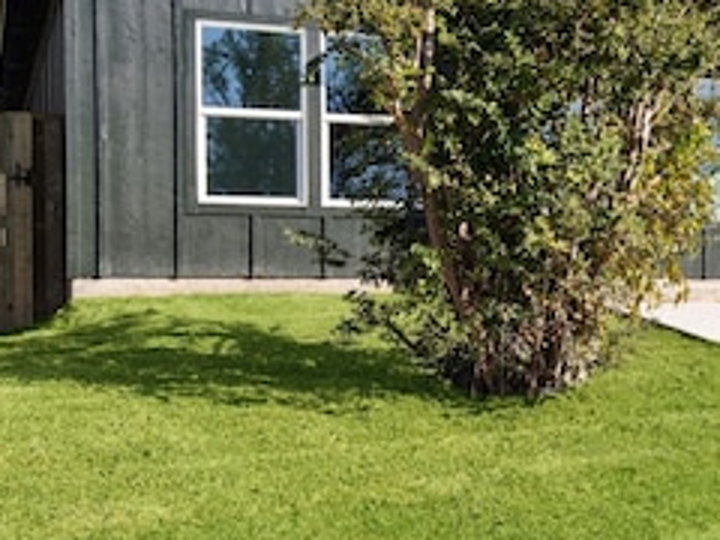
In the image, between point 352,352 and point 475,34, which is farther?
point 352,352

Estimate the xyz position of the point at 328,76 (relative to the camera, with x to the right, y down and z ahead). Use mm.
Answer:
(-290, -1864, 10418)

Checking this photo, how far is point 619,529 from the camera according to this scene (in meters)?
4.26

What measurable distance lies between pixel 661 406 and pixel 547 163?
5.34ft

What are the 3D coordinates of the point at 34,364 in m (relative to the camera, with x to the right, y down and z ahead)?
(-2.11, 0.59, 7.85)

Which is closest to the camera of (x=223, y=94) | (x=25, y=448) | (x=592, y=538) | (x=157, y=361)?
(x=592, y=538)

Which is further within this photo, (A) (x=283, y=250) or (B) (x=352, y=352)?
(A) (x=283, y=250)

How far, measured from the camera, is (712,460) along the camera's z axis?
16.8 feet

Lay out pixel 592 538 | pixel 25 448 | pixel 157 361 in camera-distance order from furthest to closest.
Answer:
pixel 157 361, pixel 25 448, pixel 592 538

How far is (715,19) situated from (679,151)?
2.71 feet

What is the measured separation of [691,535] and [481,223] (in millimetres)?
2320

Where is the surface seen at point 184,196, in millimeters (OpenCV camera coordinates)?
(-1563, -704, 10331)

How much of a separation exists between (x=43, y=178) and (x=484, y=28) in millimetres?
5826

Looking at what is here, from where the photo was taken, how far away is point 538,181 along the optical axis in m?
5.83

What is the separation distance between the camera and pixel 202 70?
10326 mm

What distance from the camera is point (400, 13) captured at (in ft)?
19.1

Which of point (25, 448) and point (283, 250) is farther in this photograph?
point (283, 250)

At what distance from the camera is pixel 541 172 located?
228 inches

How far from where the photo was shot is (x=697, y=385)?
22.1ft

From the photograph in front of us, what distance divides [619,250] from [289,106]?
203 inches

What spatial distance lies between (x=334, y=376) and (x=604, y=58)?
2688 millimetres

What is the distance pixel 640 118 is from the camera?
6.11m

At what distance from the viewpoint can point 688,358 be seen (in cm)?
753
